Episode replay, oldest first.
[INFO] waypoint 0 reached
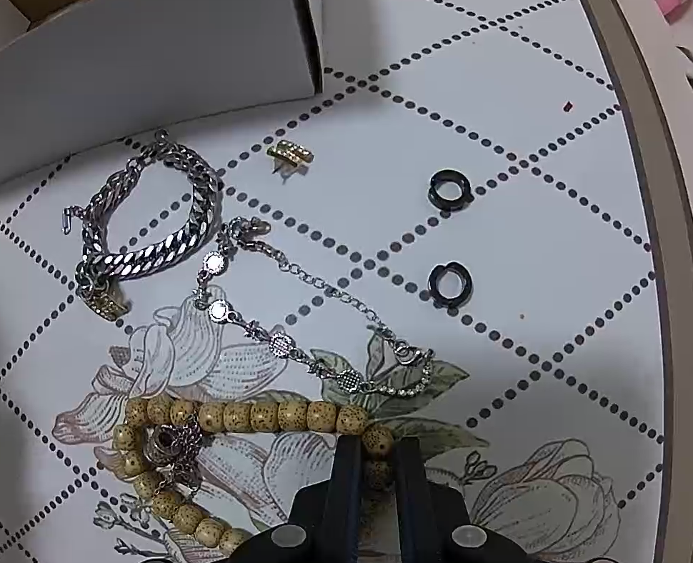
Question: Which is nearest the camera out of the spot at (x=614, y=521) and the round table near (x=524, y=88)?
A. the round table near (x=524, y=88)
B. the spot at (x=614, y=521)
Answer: B.

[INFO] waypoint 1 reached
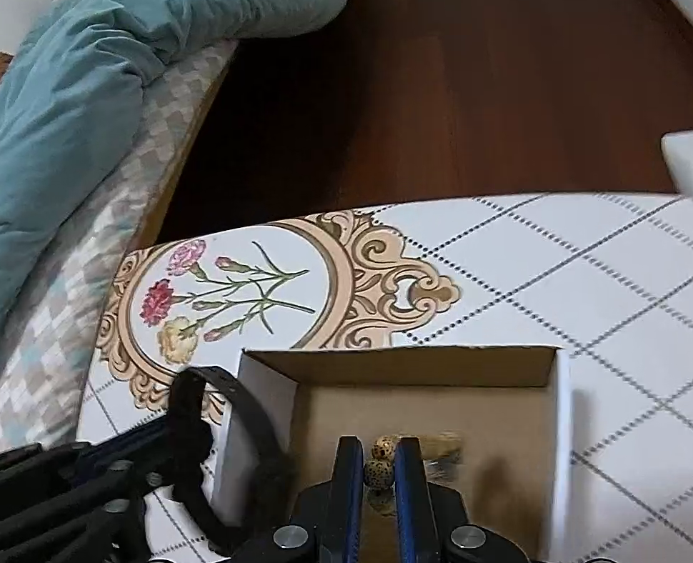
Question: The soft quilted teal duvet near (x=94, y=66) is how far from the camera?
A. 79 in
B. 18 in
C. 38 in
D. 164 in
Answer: B.

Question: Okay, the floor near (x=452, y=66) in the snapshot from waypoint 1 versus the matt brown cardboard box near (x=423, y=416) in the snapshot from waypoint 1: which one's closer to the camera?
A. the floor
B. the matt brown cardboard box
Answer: B.

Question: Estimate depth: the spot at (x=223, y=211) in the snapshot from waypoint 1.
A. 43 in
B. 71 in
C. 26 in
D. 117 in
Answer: A.

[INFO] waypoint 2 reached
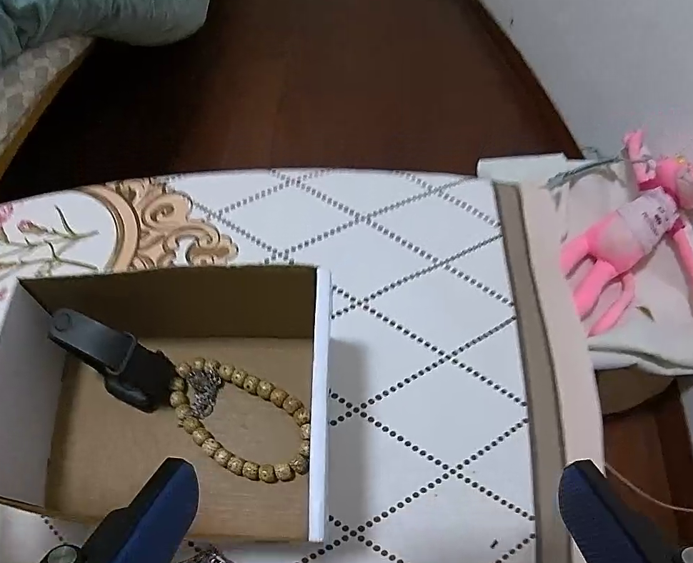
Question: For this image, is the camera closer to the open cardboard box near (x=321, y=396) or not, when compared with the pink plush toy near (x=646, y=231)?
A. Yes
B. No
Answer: A.

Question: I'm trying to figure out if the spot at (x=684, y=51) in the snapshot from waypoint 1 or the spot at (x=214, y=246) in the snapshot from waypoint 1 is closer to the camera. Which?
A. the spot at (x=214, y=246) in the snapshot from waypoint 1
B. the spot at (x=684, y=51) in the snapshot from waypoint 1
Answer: A.

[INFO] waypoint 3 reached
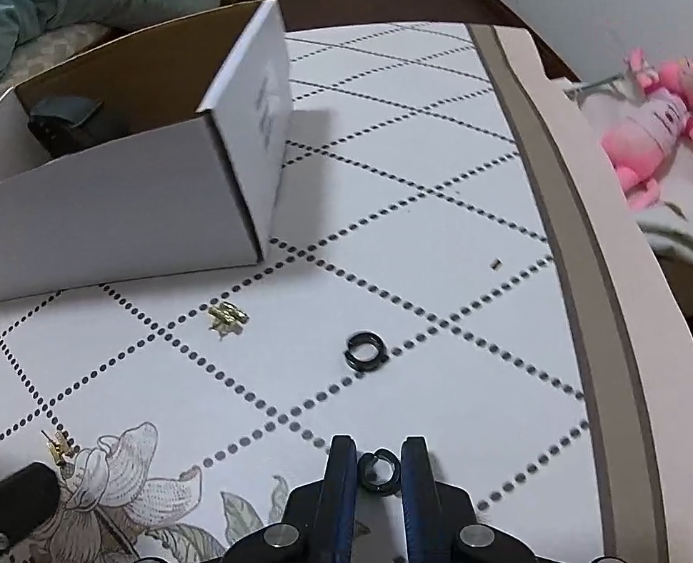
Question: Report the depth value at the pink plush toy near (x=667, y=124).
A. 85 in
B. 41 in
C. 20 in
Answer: C.

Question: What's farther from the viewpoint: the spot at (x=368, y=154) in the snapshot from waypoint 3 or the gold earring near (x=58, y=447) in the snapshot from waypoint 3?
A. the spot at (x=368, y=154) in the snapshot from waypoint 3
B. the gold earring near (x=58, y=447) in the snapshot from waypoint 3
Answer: A.

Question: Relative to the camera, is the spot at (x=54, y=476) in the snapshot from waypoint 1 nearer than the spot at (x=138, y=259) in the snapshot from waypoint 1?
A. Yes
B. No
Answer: A.

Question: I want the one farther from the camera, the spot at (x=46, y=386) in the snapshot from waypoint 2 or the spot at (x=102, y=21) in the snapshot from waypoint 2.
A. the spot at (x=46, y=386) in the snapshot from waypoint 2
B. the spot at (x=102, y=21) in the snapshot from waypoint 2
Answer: B.

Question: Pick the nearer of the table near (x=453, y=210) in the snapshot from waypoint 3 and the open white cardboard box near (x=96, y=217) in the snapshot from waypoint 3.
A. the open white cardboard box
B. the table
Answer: A.

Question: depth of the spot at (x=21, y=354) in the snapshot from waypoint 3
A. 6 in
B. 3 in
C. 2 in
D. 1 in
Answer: A.

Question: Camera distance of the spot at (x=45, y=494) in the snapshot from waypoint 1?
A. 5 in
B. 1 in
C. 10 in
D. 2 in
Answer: A.

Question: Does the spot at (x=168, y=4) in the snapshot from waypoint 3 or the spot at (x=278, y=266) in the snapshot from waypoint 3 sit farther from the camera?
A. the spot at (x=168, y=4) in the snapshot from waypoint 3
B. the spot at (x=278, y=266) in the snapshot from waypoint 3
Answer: A.

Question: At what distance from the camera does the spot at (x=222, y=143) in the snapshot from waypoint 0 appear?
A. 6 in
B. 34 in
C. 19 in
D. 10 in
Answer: A.

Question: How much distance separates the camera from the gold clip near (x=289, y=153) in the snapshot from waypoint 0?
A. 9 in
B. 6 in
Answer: B.

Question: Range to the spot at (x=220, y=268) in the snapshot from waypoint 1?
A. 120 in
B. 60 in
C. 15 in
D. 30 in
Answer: C.

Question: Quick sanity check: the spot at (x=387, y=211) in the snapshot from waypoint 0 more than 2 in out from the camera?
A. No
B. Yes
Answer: B.

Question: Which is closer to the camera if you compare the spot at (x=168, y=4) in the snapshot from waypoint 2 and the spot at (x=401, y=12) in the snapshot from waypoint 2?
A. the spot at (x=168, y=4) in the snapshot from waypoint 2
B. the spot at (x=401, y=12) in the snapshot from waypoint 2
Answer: A.

